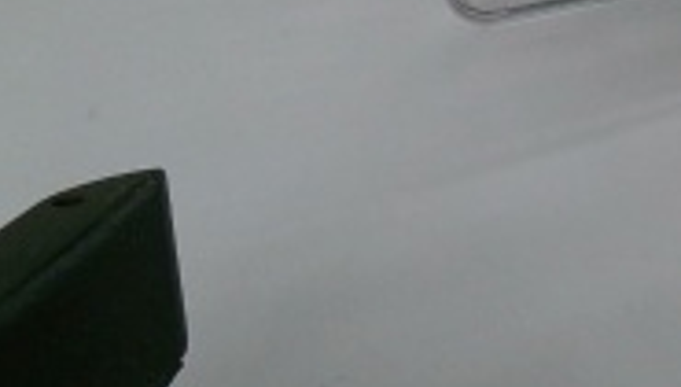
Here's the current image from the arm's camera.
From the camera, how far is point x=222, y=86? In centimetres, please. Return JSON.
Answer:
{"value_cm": 19.0}
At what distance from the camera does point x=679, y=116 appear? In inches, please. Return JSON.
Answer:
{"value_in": 7.5}
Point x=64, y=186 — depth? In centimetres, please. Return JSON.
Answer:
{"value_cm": 17.4}
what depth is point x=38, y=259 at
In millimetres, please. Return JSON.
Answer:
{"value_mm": 77}
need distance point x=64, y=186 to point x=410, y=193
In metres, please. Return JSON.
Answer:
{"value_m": 0.069}
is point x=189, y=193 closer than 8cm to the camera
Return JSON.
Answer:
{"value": false}
